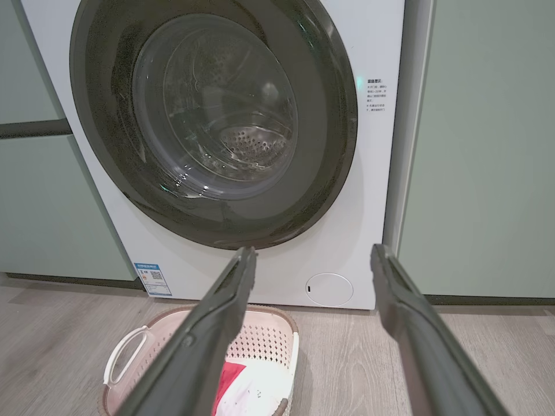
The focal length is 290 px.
Q: Measure the straight-line distance from the surface at (484, 97) to the surface at (142, 185).
A: Approximately 24.8 inches.
Q: Camera distance of the surface at (58, 326)?
A: I'd say 32.1 inches.
Q: Compare the depth of the surface at (142, 185) and the surface at (309, 118); which is closer to the camera?
A: The surface at (309, 118) sits closer.
Q: Work out how far the surface at (309, 118) is from the surface at (58, 326).
A: They're about 34.2 inches apart.
Q: Depth reading at the surface at (78, 162)?
A: The depth is 24.8 inches.
